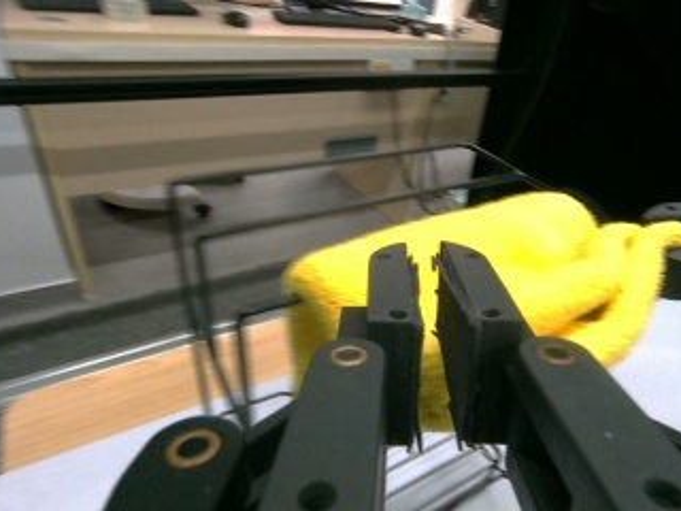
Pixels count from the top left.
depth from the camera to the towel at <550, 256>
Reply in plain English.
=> Roughly 0.6 ft.
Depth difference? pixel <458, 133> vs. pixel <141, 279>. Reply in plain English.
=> I'd say 1.0 ft.
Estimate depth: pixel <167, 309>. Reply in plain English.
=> Its depth is about 4.7 ft.
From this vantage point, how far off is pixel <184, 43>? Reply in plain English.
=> It's roughly 3.8 ft from the lens.
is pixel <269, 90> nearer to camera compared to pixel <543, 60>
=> yes
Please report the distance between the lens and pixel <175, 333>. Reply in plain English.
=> Looks like 4.5 ft.
